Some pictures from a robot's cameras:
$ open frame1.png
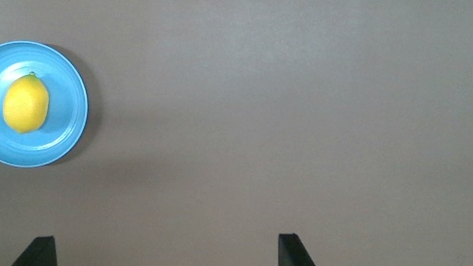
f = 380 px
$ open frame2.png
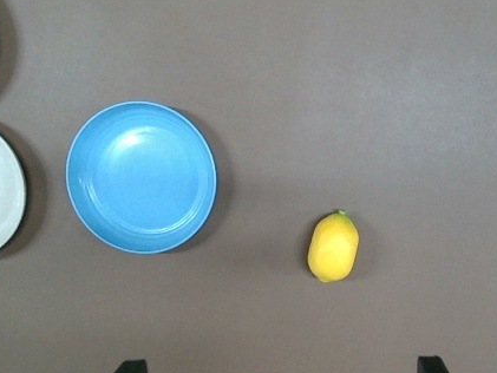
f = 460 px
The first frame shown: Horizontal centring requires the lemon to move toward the right.
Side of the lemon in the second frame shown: right.
